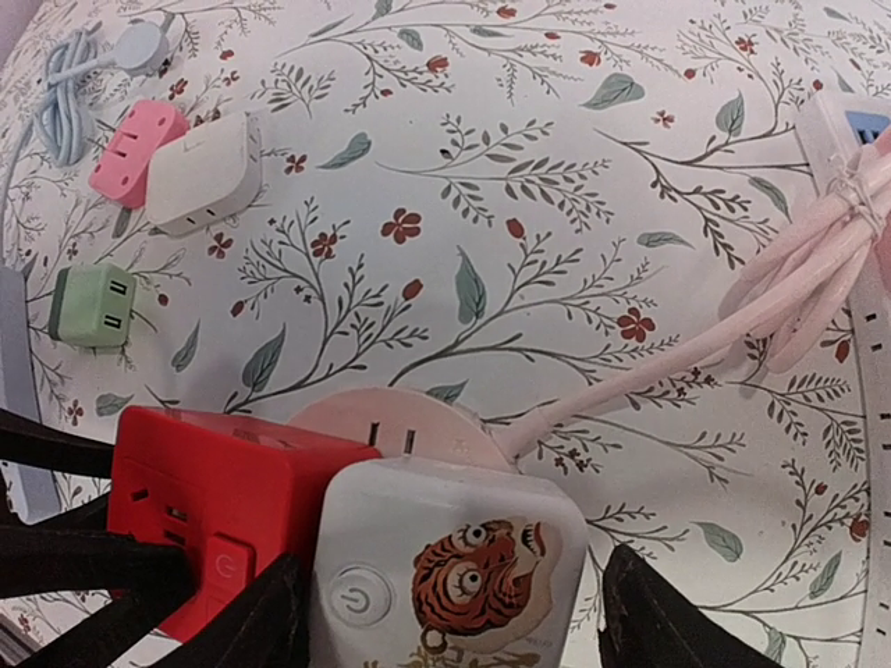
the red adapter at (x=227, y=487) gripper-relative location: 5.1 cm to the left, 1.5 cm up, 1.0 cm forward
gap fingertips the cube at (x=93, y=295): 21.5 cm
